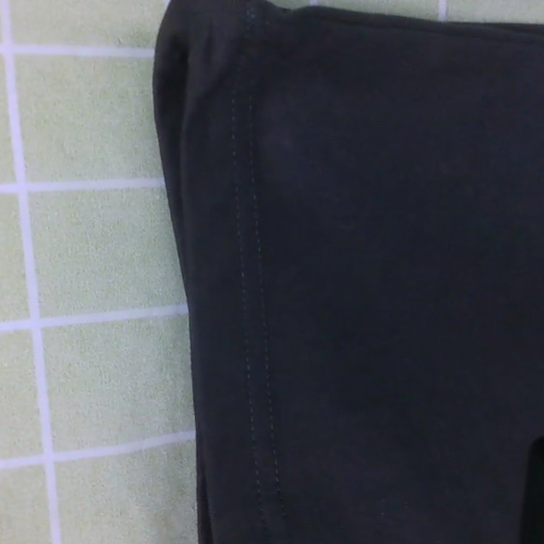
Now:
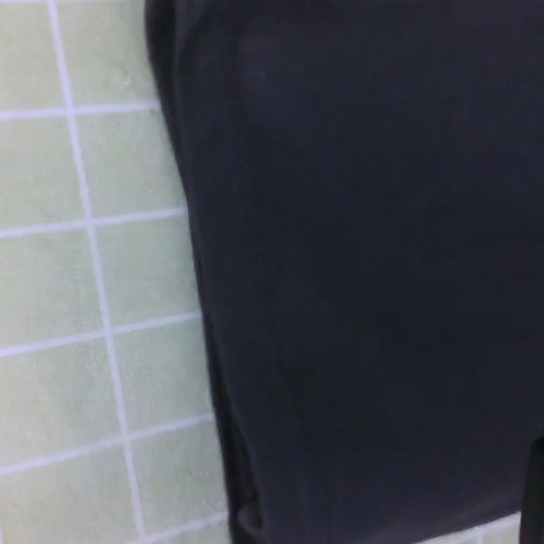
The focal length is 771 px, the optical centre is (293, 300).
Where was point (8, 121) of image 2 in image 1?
[119, 190]
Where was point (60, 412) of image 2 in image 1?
[147, 523]
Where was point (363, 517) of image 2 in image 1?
out of view
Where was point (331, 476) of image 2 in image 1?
out of view
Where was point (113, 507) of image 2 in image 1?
out of view
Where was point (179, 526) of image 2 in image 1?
out of view
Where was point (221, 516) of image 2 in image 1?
out of view
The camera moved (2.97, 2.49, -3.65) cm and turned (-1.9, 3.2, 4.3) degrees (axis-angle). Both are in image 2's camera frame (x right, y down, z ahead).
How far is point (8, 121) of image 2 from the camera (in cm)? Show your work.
Match in image 1: (119, 190)
Lens distortion: small
Without the rotation = (119, 190) rotated by (1.9, -3.2, -4.3) degrees = (63, 177)
Parallax in y = 177 − 121 = 56 px
Pixels from centre = 177 − 300 = -123 px
Depth = (focal length × move down − pixels from centre × move ahead) ÷ parallax = (771 × 2.49 − (-123) × (-3.65)) ÷ 56 = (1919.79 − 448.95) ÷ 56 = 1470.84 ÷ 56 = 26.3 cm
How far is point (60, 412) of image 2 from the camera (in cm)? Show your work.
Match in image 1: (147, 523)
Lens distortion: small
Without the rotation = (147, 523) rotated by (1.9, -3.2, -4.3) degrees = (120, 510)
Parallax in y = 510 − 412 = 98 px
Pixels from centre = 510 − 300 = 210 px
Depth = (focal length × move down − pixels from centre × move ahead) ÷ parallax = (771 × 2.49 − 210 × (-3.65)) ÷ 98 = (1919.79 − (-766.5)) ÷ 98 = 2686.29 ÷ 98 = 27.4 cm
